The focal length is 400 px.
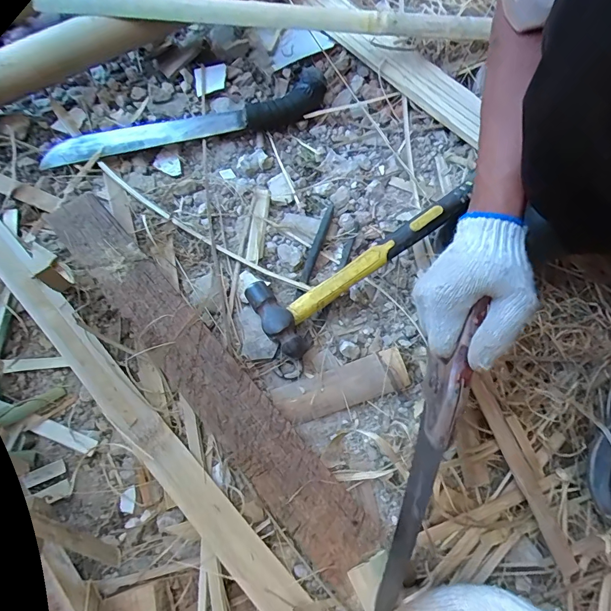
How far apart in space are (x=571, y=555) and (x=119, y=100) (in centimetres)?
74.3

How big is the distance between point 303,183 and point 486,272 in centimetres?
29.4

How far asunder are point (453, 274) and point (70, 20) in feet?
1.799

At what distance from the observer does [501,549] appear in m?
0.377

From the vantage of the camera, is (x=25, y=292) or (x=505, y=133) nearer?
(x=505, y=133)

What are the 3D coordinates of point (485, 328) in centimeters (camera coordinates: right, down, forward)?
(14.2, 1.8, 31.1)

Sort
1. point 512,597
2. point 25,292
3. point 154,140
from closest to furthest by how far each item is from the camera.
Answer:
point 512,597
point 25,292
point 154,140

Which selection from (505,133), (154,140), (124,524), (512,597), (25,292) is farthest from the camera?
(154,140)

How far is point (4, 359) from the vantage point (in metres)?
0.455

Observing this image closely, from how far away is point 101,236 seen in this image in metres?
0.445

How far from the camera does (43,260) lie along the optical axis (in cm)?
46.4

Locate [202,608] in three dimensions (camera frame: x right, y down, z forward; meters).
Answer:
(-0.090, 0.266, 0.347)

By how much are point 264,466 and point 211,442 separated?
80mm

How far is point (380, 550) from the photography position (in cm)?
35.1

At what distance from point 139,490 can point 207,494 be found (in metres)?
0.074

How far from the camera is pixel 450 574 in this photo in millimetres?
380

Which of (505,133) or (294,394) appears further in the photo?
(294,394)

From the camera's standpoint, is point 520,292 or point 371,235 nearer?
point 520,292

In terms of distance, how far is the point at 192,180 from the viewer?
523 millimetres

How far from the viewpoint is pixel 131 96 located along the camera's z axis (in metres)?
0.552

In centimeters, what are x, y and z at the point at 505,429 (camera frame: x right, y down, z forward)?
(20.1, 12.5, 39.6)

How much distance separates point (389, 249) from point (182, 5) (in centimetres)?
39.1

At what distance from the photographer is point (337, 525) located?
1.174ft
